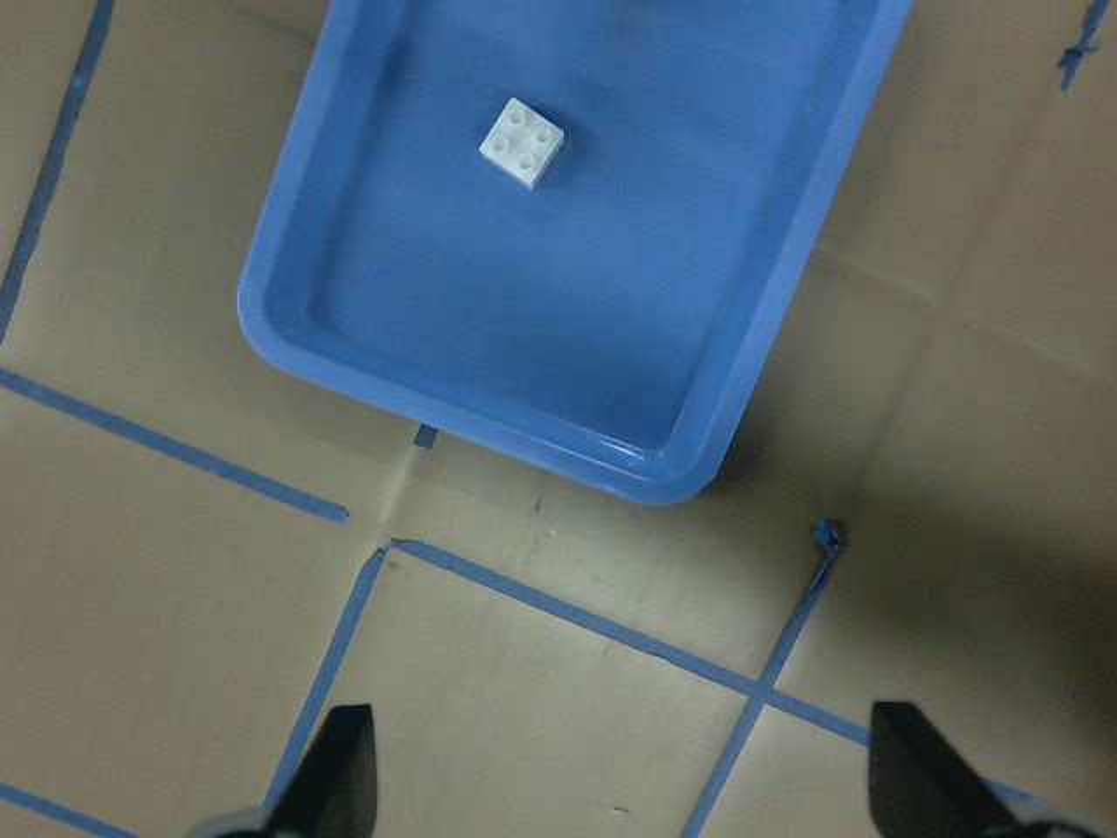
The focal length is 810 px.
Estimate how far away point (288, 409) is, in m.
0.448
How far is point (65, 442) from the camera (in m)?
0.449
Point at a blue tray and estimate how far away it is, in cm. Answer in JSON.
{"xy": [580, 323], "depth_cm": 44.3}
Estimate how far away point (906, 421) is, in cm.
45.4
